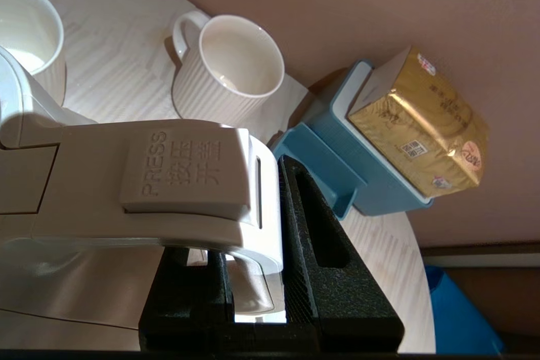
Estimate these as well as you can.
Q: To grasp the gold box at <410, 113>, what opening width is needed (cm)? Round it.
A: 10cm
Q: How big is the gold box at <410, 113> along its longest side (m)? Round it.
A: 0.16m
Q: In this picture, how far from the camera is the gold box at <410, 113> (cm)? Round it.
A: 32cm
